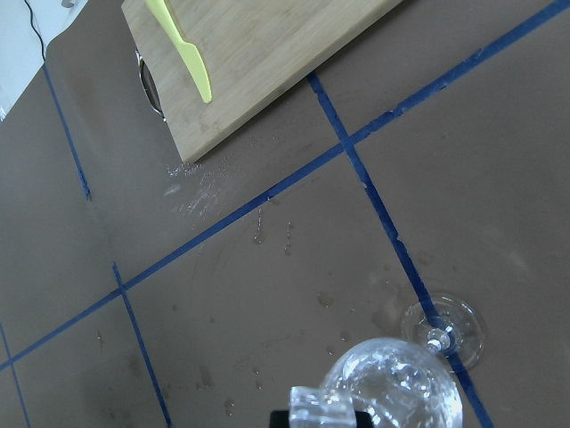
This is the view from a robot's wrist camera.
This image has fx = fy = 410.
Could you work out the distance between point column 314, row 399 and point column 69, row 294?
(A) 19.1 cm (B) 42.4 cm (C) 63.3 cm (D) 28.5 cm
(C)

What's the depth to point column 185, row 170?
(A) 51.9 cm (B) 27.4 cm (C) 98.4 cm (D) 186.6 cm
(A)

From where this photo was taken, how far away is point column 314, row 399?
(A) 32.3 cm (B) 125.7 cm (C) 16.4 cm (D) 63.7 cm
(C)

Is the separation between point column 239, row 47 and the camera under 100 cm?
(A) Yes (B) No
(A)

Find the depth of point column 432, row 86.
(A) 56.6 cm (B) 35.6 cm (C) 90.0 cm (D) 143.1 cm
(B)

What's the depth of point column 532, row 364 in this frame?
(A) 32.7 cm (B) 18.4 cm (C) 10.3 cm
(A)

